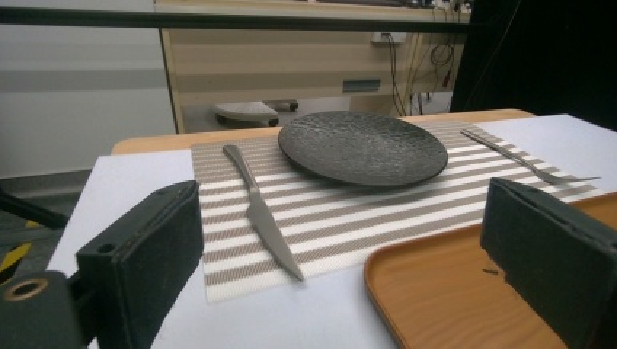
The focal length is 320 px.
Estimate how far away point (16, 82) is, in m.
1.095
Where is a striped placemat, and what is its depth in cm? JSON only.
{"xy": [339, 220], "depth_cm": 29.2}
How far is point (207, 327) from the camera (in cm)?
19.5
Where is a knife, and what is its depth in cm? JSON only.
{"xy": [258, 213], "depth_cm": 29.2}
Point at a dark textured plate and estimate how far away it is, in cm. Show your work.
Pixel: (361, 149)
Endpoints: (278, 140), (447, 157)
Apparent size = √((447 − 278)² + (157 − 140)²) = 170 px
Real size ≈ 20.1 cm
Distance = focal length × real size ÷ apparent size = 320 × 20.1 ÷ 170 = 37.8 cm
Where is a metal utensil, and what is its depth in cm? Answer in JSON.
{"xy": [543, 175], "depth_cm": 39.4}
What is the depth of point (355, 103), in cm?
216.5
